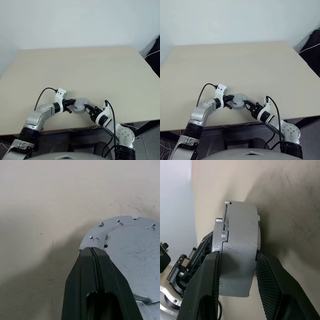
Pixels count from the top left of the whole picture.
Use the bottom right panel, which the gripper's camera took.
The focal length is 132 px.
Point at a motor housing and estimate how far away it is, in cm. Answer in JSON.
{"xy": [238, 248], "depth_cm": 9.1}
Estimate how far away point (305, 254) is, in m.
0.085
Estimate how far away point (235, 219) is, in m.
0.101
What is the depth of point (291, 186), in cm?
9.1
